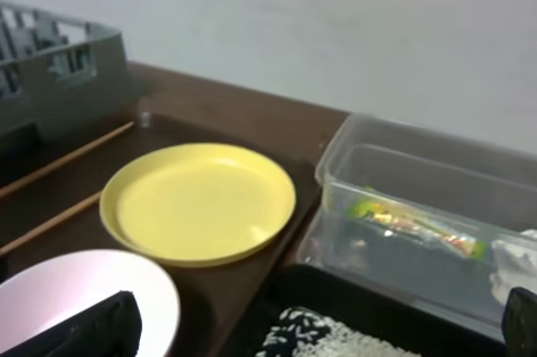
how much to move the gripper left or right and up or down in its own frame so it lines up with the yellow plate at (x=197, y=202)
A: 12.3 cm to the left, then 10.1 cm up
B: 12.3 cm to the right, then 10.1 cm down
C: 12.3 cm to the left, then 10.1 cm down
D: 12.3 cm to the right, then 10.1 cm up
C
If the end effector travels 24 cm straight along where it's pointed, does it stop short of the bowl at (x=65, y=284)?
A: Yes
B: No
B
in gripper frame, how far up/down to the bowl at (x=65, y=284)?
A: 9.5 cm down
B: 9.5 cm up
A
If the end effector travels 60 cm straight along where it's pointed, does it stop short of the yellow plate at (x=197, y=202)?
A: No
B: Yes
A
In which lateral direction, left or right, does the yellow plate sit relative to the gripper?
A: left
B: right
A
